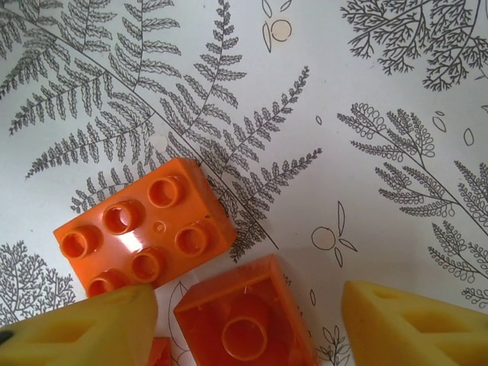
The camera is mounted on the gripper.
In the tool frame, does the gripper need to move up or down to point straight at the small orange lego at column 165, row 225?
up
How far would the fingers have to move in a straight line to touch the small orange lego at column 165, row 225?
35mm
